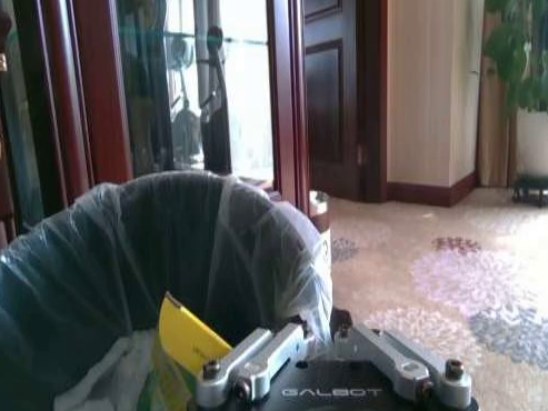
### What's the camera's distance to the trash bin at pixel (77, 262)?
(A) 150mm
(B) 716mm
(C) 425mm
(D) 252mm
D

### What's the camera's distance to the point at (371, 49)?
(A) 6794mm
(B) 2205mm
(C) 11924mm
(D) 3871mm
B

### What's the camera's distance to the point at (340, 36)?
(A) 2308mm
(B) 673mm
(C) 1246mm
A

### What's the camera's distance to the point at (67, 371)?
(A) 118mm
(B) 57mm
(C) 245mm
C

